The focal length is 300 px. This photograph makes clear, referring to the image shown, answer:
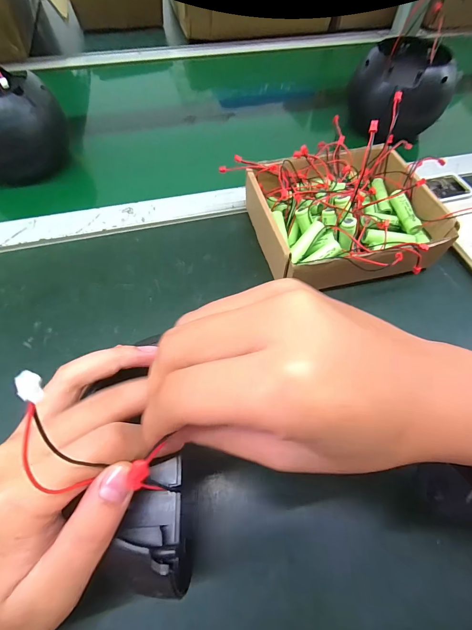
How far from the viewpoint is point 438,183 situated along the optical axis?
1.202 ft

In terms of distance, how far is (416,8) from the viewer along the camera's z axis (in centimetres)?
60.5

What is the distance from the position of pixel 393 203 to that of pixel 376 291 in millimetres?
98

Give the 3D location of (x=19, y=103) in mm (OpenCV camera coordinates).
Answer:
(-241, -235, 335)

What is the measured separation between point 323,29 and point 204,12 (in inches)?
10.22

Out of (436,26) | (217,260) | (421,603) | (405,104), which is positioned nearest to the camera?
(421,603)

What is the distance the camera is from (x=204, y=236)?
335mm

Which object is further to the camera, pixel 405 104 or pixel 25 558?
pixel 405 104

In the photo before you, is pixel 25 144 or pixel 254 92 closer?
pixel 25 144

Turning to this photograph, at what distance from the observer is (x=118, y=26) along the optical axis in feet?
2.165

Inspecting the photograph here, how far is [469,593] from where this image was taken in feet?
0.603

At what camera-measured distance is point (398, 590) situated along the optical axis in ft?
0.612

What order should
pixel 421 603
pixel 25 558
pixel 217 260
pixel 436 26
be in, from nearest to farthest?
1. pixel 25 558
2. pixel 421 603
3. pixel 217 260
4. pixel 436 26

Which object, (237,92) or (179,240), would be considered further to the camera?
(237,92)

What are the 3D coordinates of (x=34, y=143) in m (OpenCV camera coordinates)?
(-0.238, -0.202, 0.357)

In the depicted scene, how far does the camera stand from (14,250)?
32.5cm

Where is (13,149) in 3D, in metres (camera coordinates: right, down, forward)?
(-0.255, -0.190, 0.346)

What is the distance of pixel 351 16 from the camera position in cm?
62.8

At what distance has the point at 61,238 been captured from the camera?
33.6 centimetres

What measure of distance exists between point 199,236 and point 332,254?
14.6cm

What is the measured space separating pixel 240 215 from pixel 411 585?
1.140 ft

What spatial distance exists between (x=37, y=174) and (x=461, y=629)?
581mm

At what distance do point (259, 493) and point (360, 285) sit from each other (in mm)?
208
